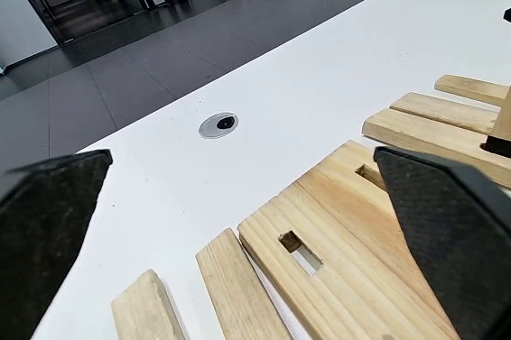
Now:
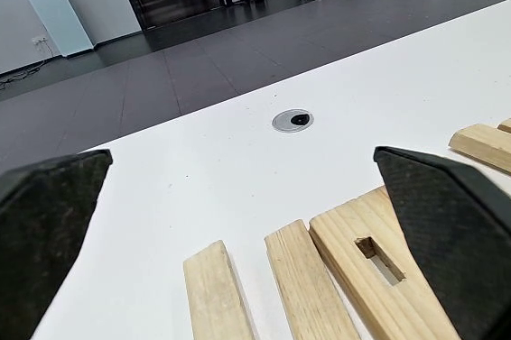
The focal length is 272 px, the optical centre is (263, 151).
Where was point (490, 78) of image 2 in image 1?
[390, 59]
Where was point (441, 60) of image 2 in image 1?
[349, 47]
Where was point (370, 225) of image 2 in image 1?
[290, 219]
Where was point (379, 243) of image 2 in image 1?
[299, 235]
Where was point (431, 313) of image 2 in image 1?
[346, 293]
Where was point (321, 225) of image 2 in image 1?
[247, 228]
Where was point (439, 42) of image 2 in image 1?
[346, 30]
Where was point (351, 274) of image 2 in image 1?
[277, 273]
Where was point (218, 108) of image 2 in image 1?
[143, 123]
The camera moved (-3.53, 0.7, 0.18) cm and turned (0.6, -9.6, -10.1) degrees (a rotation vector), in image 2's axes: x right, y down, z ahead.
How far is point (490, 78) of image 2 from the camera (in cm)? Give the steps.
Match in image 1: (390, 59)
Lens distortion: small
With the camera's turn undone = (390, 59) rotated by (-0.6, 9.6, 10.1) degrees = (466, 83)
Parallax in x = 466 - 490 = -24 px
Pixels from centre = 466 - 263 = 203 px
Depth = (focal length * move right - pixels from centre * move ahead) / parallax = (272 * (-3.53) - 203 * 0.18) / (-24) = (-960.16 - 36.54) / (-24) = -996.7 / (-24) = 41.5 cm
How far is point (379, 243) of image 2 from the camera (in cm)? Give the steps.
Match in image 1: (299, 235)
Lens distortion: small
With the camera's turn undone = (299, 235) rotated by (-0.6, 9.6, 10.1) degrees = (330, 250)
Parallax in x = 330 - 379 = -49 px
Pixels from centre = 330 - 263 = 67 px
Depth = (focal length * move right - pixels from centre * move ahead) / parallax = (272 * (-3.53) - 67 * 0.18) / (-49) = (-960.16 - 12.06) / (-49) = -972.22 / (-49) = 19.8 cm
